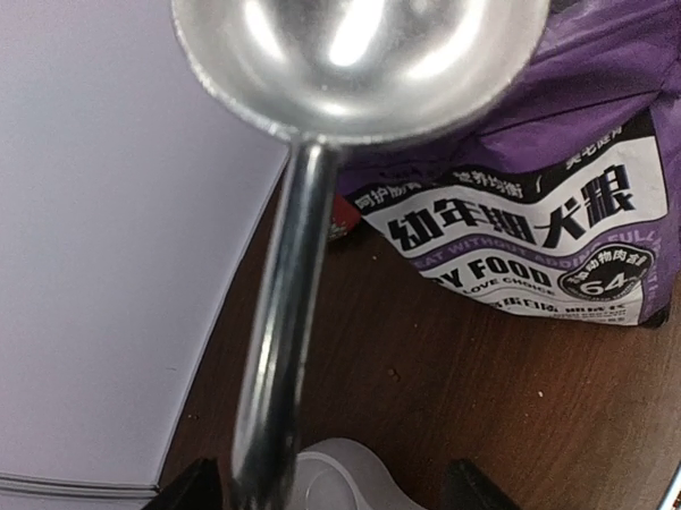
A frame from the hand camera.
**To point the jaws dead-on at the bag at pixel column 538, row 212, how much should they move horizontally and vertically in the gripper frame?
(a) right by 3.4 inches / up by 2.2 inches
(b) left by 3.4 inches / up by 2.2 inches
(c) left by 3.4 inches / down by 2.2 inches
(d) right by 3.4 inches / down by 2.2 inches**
(a) right by 3.4 inches / up by 2.2 inches

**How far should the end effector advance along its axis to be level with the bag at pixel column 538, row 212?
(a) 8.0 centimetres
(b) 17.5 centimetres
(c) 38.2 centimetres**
(a) 8.0 centimetres

